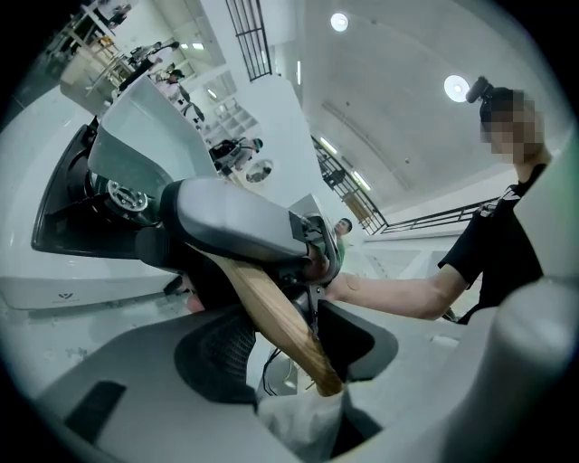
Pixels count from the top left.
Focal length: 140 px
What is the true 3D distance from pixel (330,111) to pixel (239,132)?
Around 5.41 m.

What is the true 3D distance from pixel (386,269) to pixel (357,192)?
Around 2.66 m.

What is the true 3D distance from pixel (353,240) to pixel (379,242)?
Around 0.97 m.

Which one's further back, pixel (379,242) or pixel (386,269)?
Pixel (386,269) is further.

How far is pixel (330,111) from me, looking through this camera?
Roughly 5.09 m from the viewpoint.

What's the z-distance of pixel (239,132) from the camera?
Around 2.44 m.

